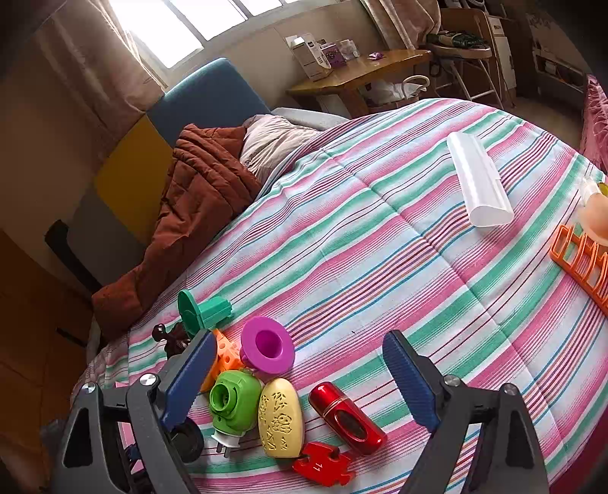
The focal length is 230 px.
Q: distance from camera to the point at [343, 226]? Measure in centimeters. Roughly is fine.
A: In this image, the depth of the point at [343, 226] is roughly 27 centimeters.
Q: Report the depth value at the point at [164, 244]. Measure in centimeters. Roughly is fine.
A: The point at [164, 244] sits 38 centimeters from the camera.
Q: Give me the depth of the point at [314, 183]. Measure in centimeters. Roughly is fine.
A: Relative to the camera, the point at [314, 183] sits at a depth of 34 centimeters.
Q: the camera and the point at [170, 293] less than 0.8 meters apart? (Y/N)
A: Y.
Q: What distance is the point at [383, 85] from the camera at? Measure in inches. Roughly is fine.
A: The distance from the camera to the point at [383, 85] is 25 inches.
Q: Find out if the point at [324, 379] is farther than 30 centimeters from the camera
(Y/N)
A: N.
